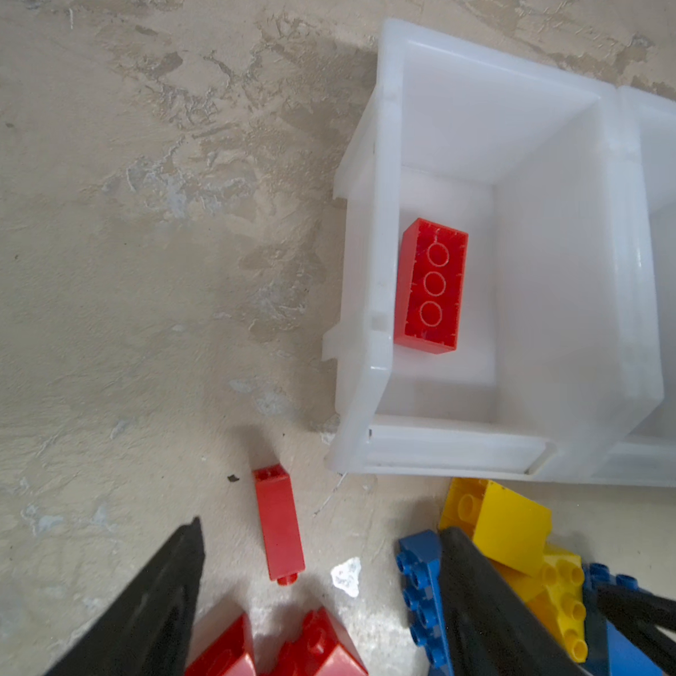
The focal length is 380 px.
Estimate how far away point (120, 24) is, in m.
0.222
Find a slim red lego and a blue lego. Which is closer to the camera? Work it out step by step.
Slim red lego: at (434, 246), depth ≈ 21.2 cm
Blue lego: at (418, 558), depth ≈ 18.5 cm
Depths: 18.5 < 21.2
Closer to the camera: blue lego
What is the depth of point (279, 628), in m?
0.187
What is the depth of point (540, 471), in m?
0.190
